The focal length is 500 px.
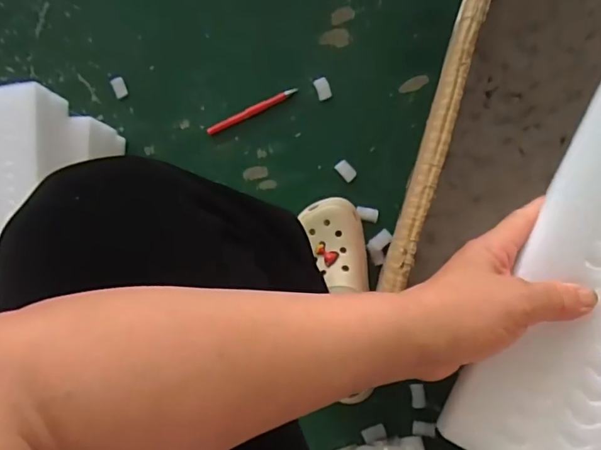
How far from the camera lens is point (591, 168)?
31.9 centimetres

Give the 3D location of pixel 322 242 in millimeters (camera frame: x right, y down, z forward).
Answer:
(27, 22, 623)

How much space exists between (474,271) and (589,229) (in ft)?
0.26

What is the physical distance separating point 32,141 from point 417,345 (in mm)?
517

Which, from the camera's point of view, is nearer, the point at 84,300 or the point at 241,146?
the point at 84,300

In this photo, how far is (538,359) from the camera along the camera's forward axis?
30.7cm

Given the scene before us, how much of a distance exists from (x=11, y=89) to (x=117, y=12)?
0.23m

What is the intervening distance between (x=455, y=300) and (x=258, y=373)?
119 millimetres

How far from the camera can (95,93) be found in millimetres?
741

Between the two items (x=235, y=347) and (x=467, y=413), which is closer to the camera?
(x=235, y=347)

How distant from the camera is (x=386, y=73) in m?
0.68

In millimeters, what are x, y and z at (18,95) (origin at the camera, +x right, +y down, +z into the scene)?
(-325, -150, 580)

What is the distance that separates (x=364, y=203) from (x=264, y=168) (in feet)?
0.48

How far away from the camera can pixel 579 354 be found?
12.00 inches

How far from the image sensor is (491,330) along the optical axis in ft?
0.91

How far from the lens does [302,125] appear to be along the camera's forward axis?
69.6cm

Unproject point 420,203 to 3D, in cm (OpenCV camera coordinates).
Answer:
(8.3, -1.5, 35.0)

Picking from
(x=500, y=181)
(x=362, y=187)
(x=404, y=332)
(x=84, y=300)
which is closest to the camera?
(x=84, y=300)

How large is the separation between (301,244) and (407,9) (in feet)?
1.17

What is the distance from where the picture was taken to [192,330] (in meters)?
0.23

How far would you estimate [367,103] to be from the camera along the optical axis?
681 millimetres

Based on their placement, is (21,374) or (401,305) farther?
(401,305)

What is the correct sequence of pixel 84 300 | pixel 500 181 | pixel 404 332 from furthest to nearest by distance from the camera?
pixel 500 181, pixel 404 332, pixel 84 300
